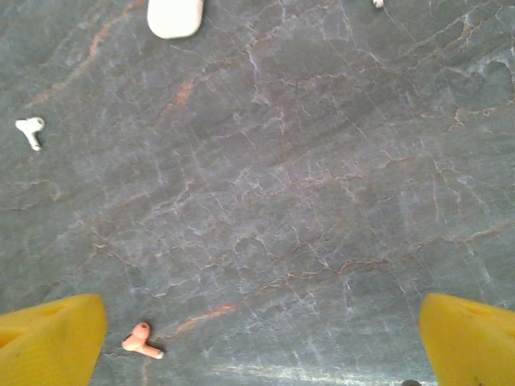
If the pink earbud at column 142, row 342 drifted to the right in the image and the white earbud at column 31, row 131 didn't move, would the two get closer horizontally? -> No
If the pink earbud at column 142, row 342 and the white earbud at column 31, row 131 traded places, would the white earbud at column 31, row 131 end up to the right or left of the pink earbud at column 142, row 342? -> Right
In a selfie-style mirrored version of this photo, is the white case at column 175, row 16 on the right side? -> Yes
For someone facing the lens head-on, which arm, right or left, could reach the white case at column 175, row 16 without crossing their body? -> Right
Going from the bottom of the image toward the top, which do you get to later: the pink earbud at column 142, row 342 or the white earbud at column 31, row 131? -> The white earbud
